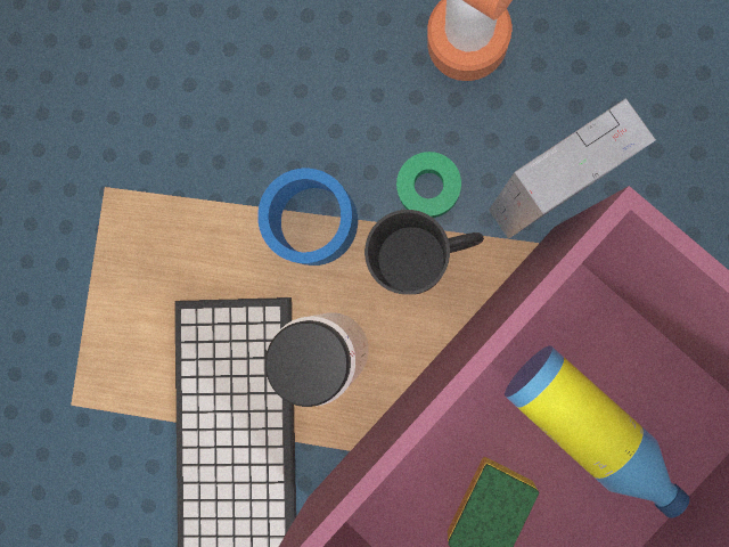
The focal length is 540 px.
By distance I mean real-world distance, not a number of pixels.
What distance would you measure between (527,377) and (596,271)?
0.14 m

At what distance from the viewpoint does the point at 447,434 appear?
578 millimetres

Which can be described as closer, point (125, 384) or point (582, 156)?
point (582, 156)

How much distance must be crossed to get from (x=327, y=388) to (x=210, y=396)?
0.19m

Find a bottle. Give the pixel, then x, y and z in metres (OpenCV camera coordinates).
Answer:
[594, 431], at (0.214, 0.147, 0.494)

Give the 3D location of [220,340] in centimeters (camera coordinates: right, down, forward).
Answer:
(-15.7, 7.3, 59.7)

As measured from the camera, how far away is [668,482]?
1.651ft

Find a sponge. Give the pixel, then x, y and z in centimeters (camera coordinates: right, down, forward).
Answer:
[492,507], at (12.9, 23.6, 53.8)

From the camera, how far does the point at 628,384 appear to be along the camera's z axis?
557mm

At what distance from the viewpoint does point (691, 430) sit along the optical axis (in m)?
0.55

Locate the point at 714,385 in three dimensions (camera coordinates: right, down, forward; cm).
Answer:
(36.5, 11.7, 54.6)

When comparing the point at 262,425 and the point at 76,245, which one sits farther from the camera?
the point at 76,245

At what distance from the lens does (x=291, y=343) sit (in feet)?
1.55

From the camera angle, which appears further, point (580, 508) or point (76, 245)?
point (76, 245)

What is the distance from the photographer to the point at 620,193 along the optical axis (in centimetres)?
36.5

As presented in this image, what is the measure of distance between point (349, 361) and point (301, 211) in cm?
21.1

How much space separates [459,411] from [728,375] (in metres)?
0.26

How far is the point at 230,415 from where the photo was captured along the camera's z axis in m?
0.59

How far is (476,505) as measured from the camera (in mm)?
540
